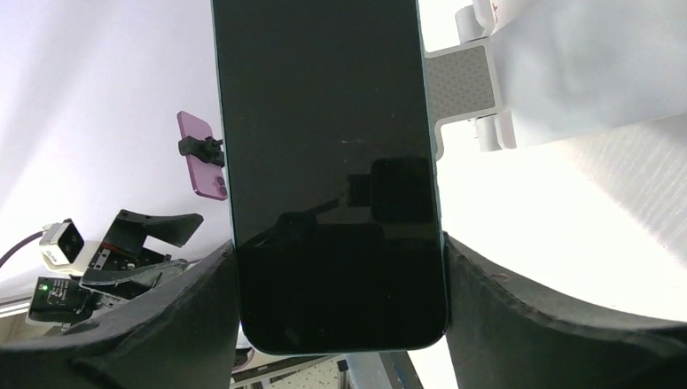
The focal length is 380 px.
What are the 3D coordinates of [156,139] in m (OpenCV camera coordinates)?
(-0.370, -0.109, 0.755)

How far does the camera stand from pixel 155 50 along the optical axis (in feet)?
2.13

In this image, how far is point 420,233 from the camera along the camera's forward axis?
4.83 inches

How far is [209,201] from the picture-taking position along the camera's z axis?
88.6 centimetres

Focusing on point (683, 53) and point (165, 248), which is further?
point (165, 248)

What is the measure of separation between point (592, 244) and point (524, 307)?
0.13m

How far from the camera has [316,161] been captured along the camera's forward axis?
0.12m

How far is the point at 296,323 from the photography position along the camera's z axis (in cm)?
12.5

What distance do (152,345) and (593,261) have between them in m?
0.19

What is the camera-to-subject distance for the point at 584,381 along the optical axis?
5.8 cm

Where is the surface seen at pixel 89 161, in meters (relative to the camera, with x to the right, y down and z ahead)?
(-0.501, -0.065, 0.748)

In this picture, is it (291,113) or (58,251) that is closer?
(291,113)

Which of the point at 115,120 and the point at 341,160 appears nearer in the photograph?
the point at 341,160

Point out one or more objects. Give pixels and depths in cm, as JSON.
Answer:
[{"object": "white stand", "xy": [606, 57], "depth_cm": 15.2}, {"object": "phone", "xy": [323, 154], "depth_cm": 12.3}]

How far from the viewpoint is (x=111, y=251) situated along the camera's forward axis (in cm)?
52.7

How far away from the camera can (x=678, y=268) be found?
5.70 inches

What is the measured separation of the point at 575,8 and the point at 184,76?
66.8 centimetres

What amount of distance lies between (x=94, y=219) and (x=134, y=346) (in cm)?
92.5
